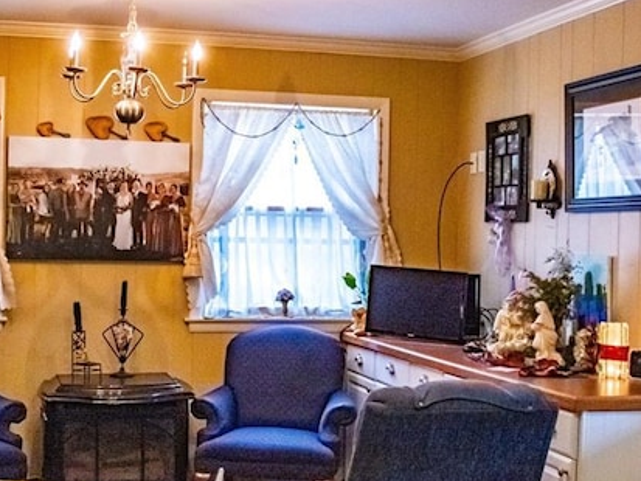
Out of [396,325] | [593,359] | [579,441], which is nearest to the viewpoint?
[579,441]

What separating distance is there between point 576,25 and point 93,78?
2.42 metres

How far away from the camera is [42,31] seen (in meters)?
5.07

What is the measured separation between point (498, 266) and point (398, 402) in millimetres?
2507

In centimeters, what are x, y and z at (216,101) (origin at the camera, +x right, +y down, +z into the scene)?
(-56, -75, 534)

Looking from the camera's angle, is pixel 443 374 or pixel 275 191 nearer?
pixel 443 374

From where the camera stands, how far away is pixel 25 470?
4365 millimetres

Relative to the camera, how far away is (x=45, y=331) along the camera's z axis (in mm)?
5111

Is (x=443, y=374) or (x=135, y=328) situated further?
(x=135, y=328)

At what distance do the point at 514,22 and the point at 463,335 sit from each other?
1.56 meters

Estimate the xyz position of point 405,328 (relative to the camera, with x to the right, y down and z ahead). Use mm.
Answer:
(431, 444, 5062)

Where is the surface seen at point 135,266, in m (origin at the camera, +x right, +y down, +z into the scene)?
(-0.98, 0.14, 5.24)

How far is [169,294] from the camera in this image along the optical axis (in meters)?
5.29

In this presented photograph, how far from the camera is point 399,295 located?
5.13 m

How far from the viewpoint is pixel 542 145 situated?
4.85 metres

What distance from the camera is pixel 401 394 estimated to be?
2.83m

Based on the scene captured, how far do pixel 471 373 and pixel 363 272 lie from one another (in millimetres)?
1692

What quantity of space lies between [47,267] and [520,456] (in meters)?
2.98

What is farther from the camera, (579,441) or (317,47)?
(317,47)

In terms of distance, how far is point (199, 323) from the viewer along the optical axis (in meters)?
5.31

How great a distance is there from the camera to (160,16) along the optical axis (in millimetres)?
4838

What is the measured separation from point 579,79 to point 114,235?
96.2 inches

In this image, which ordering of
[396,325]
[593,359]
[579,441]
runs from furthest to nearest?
[396,325] → [593,359] → [579,441]
